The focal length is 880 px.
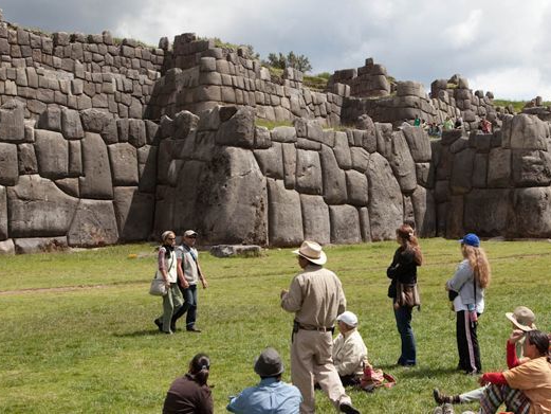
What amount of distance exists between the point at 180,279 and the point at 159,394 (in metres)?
4.39

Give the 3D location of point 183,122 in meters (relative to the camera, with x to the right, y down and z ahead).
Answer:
(-3.05, -2.82, 29.75)

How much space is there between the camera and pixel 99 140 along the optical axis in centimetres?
2871

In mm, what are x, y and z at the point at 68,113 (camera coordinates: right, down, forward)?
(-6422, -2896, 28085)

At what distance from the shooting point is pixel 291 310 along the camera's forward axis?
30.7 feet

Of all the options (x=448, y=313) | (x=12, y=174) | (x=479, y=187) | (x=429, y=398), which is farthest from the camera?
(x=479, y=187)

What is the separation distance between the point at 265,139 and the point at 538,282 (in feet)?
36.0

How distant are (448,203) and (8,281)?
1777cm

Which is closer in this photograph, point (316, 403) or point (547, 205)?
point (316, 403)

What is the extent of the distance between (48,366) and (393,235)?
20.9m

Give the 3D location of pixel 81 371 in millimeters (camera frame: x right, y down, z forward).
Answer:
(-2519, 2143, 11786)

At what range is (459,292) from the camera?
1075cm

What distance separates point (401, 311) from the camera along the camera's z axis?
11.2 meters

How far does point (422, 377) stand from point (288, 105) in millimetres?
26823

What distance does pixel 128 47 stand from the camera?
122 feet

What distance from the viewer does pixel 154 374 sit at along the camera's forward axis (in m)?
11.6

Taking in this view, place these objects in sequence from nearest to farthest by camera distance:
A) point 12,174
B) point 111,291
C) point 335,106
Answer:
point 111,291 → point 12,174 → point 335,106

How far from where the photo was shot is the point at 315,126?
30016 millimetres

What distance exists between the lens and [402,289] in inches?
444

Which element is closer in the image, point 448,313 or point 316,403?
point 316,403

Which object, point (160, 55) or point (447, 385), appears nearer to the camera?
point (447, 385)

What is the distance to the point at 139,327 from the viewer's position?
15.2 metres

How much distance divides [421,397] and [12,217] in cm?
1937
